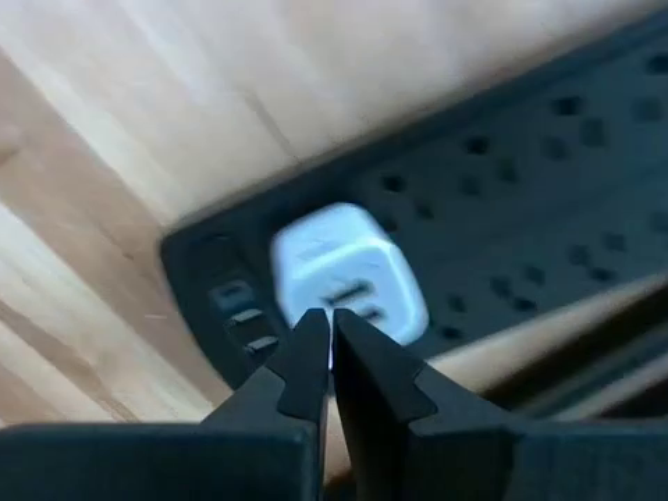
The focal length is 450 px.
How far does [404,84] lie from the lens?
0.18 meters

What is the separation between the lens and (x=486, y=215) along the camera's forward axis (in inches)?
6.61

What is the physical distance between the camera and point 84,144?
170 mm

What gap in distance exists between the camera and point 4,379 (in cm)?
20.1

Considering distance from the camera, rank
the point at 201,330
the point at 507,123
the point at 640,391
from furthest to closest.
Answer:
the point at 640,391 → the point at 201,330 → the point at 507,123

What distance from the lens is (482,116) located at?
0.16 meters

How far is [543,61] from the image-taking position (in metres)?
0.19

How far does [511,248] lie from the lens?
0.17m

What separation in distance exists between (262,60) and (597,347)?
0.682ft

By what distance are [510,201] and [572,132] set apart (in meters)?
0.03

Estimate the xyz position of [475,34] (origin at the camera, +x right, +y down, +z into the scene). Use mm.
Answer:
(54, -84, 180)

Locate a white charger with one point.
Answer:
(348,276)

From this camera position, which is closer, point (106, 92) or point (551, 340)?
point (106, 92)

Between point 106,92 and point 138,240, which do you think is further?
point 138,240

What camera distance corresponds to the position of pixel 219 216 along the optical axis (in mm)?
170

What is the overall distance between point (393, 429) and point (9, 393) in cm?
22.2

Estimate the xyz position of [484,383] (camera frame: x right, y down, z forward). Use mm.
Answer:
(78, 69, 243)

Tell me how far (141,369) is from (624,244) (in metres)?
0.21
